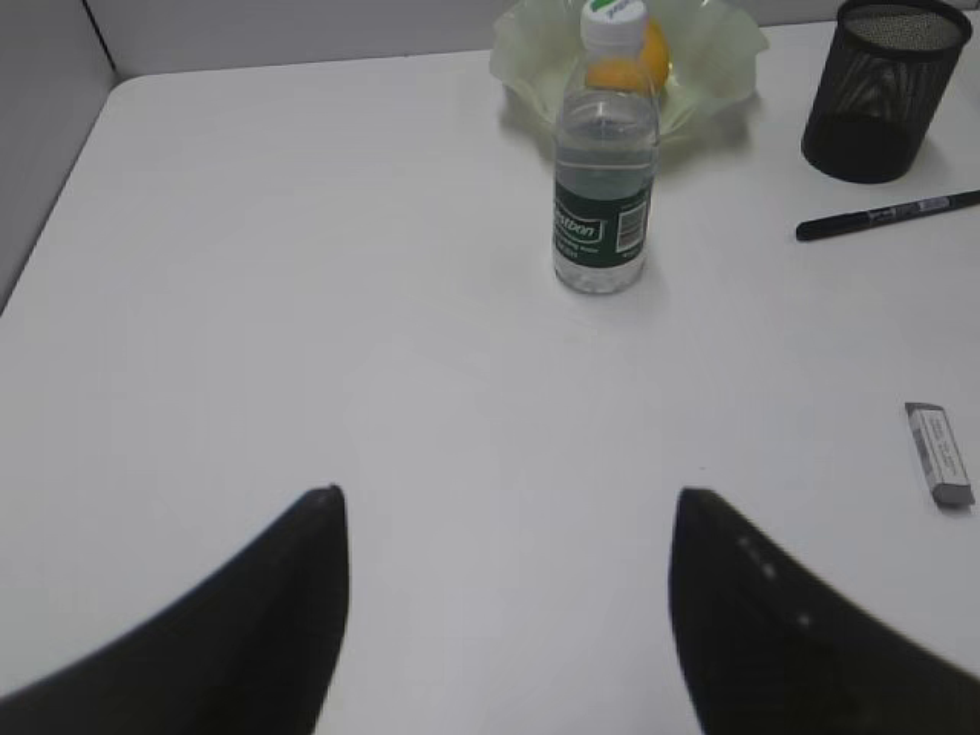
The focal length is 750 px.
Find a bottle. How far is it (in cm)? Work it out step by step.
Position in the image: (607, 169)
Edges: (554, 143), (657, 150)
Size in pixels = sqrt((657 - 554)**2 + (150 - 143)**2) = 103 px
Physical size ~ 5.5 cm
Distance = focal length * physical size / size in pixels = 750 * 5.5 / 103 = 40.0 cm
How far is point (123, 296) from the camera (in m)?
0.491
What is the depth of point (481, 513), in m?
0.378
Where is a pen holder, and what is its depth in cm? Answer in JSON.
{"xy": [882, 91], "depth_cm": 48.8}
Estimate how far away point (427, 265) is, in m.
0.499
